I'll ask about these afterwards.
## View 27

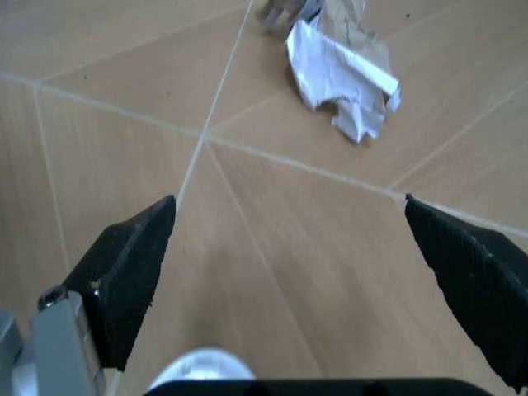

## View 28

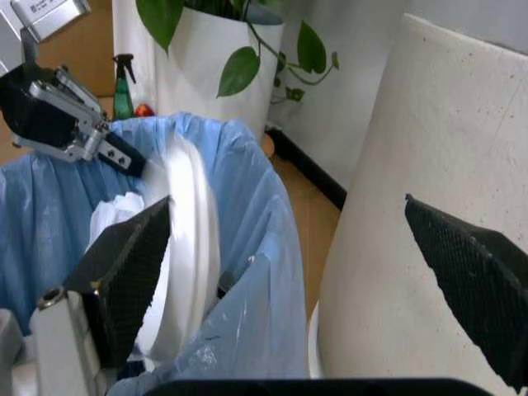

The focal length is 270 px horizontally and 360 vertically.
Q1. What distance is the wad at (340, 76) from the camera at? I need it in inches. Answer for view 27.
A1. 11.6

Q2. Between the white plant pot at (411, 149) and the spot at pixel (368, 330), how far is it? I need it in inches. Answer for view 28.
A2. 6.1

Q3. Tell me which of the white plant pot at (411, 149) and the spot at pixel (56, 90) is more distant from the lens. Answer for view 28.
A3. white plant pot at (411, 149)

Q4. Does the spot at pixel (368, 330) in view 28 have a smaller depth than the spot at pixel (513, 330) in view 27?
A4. no

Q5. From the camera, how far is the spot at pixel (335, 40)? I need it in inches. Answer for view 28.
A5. 35.1

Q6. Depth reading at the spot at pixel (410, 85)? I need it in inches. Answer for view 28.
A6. 9.7

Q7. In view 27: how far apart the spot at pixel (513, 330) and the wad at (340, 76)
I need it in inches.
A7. 10.2

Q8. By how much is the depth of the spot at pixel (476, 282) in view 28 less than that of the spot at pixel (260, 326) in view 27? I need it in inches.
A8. 5.8

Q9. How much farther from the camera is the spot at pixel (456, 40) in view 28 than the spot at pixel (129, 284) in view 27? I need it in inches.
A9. 4.7

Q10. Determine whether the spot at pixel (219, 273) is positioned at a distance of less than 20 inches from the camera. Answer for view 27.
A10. yes

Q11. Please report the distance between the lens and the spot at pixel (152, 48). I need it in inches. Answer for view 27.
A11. 13.9

